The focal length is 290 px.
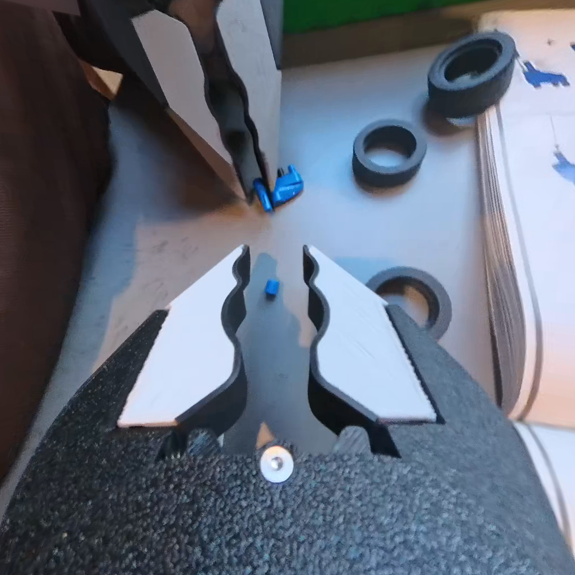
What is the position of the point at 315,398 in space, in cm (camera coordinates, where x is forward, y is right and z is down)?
(7.7, 0.7, 2.9)

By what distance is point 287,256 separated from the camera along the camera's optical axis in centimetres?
18.0

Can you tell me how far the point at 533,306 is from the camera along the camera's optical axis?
12.2 cm

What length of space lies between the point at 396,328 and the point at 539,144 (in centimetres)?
14.9

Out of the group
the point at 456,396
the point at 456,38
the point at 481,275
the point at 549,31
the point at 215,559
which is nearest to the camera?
the point at 215,559

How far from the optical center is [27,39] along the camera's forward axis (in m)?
0.158

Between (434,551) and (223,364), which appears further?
(223,364)

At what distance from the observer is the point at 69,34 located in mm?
220

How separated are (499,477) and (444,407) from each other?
0.048ft

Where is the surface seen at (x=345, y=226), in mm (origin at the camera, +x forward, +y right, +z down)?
(180, 36, -38)

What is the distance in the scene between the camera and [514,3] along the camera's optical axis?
210 mm

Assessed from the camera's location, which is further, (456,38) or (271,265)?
(456,38)

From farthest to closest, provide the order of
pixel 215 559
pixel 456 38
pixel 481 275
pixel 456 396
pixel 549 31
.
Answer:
pixel 456 38
pixel 549 31
pixel 481 275
pixel 456 396
pixel 215 559

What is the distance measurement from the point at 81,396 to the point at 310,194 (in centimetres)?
16.4

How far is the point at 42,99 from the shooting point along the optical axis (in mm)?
169

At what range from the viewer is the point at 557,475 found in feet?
0.353

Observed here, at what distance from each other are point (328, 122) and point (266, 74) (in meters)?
0.067

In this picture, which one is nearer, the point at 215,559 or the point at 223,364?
the point at 215,559

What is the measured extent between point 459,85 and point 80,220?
254mm

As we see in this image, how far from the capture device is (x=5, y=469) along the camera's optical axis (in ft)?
0.532

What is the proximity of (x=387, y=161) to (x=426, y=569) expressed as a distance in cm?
19.5

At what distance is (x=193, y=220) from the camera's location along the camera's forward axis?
0.658 feet

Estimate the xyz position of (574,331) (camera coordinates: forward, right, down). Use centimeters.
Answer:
(11.1, 10.6, 1.6)
